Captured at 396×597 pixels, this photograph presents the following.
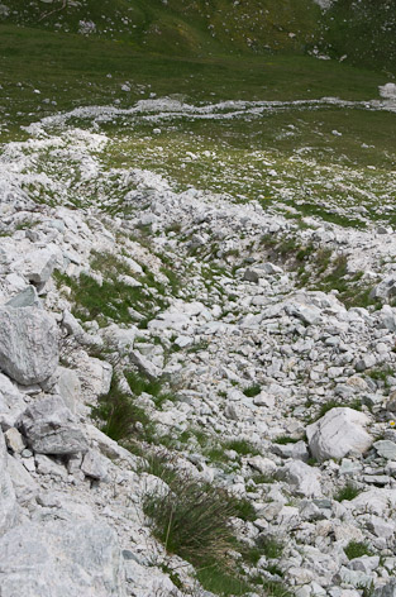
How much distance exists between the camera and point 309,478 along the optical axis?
32.1ft

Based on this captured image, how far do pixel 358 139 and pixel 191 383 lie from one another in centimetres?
5406

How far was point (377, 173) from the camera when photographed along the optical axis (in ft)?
149

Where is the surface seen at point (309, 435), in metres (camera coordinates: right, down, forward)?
(2.21, 2.72, 11.21)

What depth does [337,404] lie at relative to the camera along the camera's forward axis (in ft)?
40.5

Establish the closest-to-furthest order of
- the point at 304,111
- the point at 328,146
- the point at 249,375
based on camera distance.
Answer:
the point at 249,375 → the point at 328,146 → the point at 304,111

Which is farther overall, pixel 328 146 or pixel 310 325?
pixel 328 146

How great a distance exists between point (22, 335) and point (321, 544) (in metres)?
5.40

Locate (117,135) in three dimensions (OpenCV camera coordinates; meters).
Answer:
(-6.85, -13.71, 49.55)

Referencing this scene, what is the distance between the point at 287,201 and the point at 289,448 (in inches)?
903

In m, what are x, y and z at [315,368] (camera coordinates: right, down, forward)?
(2.87, 1.72, 13.90)

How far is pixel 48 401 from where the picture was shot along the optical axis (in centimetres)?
744

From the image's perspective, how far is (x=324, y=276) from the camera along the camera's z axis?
20.1 metres

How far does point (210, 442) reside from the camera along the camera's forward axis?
10.6 metres

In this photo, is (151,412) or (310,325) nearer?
(151,412)

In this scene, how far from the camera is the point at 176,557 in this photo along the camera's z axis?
626 cm

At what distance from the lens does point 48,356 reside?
8706 millimetres

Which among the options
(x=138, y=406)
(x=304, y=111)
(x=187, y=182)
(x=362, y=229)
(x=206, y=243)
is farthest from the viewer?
(x=304, y=111)

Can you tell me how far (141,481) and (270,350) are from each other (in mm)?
8015

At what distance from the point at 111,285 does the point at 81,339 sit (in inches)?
190

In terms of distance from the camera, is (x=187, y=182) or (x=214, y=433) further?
(x=187, y=182)

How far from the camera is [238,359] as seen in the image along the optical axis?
1454 centimetres

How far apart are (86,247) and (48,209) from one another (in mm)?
3541
